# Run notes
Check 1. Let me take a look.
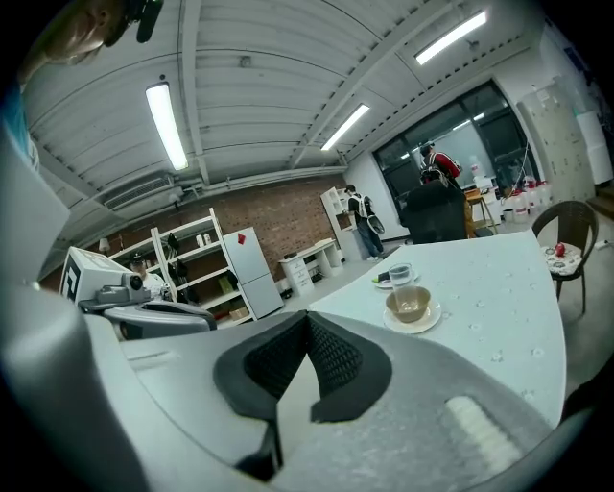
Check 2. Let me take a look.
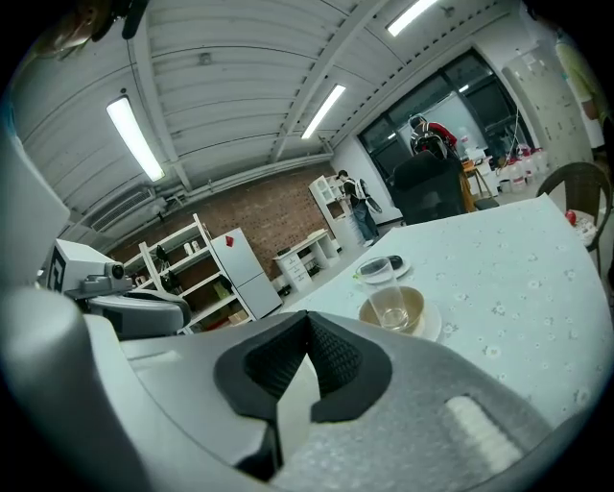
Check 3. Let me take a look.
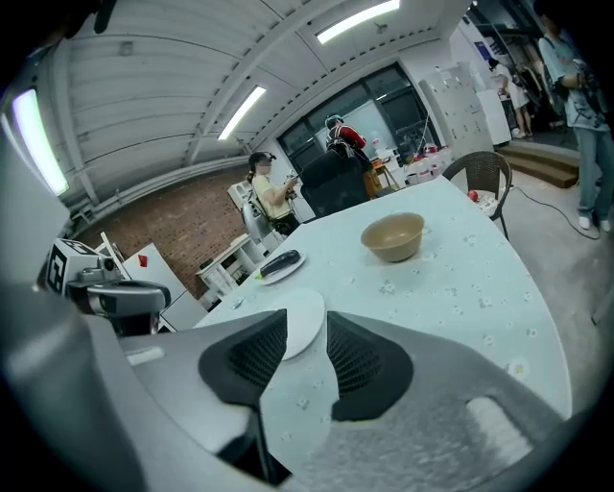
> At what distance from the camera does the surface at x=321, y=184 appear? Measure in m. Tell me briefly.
1.1 m.
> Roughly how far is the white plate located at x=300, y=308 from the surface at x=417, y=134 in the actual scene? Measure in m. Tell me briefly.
About 4.0 m, straight-line.
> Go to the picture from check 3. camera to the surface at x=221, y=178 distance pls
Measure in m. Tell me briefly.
About 3.2 m from the camera.
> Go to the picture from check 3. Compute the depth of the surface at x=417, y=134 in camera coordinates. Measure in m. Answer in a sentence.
That's 2.3 m.
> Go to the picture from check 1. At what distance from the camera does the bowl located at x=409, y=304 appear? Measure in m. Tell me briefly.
Depth: 0.3 m.
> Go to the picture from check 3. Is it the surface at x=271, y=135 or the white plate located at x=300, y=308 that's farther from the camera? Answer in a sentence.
That's the surface at x=271, y=135.
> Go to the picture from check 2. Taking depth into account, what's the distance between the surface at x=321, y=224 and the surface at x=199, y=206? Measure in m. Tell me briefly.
Looks like 2.8 m.
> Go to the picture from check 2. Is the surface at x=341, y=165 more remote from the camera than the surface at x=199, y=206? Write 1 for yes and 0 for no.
1
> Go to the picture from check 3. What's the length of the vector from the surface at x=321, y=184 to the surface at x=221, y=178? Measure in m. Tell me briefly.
3.3 m
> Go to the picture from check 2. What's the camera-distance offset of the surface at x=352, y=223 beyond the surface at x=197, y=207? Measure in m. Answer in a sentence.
The surface at x=352, y=223 is farther by 0.8 m.
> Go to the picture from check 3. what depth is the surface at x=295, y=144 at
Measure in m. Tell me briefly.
3.5 m from the camera.
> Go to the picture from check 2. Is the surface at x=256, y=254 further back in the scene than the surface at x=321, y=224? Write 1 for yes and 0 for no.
0
